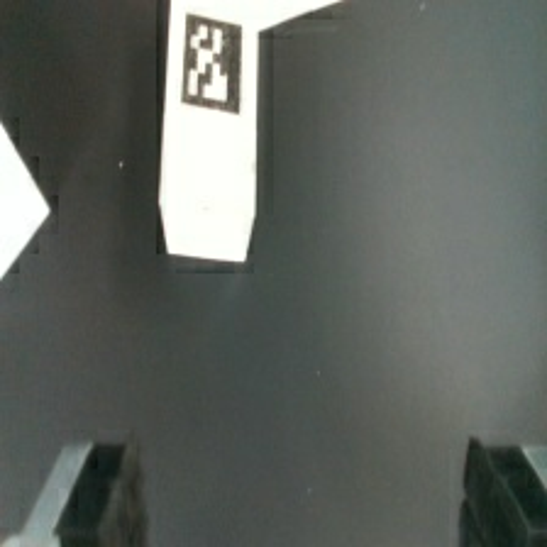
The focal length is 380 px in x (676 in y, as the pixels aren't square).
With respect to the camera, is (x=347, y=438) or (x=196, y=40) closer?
(x=196, y=40)

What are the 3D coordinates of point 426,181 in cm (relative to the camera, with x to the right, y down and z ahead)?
(6.8, -2.2, 17.6)

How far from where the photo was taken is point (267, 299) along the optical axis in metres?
0.15

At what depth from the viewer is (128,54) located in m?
0.16

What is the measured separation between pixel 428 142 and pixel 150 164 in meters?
0.12

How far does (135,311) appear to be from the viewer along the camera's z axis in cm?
14.5

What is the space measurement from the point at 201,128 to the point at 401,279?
94 millimetres

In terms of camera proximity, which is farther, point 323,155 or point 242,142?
point 323,155

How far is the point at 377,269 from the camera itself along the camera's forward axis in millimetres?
165

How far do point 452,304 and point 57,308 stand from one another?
6.23 inches

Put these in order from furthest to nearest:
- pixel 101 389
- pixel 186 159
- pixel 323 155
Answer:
1. pixel 323 155
2. pixel 101 389
3. pixel 186 159

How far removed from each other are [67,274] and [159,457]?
2.02 inches

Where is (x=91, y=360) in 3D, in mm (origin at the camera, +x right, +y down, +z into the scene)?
(-67, 18, 139)

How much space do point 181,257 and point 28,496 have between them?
0.07 meters

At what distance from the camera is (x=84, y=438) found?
134mm

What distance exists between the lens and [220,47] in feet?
0.41

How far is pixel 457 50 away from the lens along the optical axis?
0.19 meters

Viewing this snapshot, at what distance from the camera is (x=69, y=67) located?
155 millimetres

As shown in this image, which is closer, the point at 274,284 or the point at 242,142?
the point at 242,142

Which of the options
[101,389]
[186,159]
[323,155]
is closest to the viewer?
[186,159]

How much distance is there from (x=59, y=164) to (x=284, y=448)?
4.15 inches

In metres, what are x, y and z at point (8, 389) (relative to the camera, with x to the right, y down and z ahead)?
(-0.092, 0.023, 0.133)

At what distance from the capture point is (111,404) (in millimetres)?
138
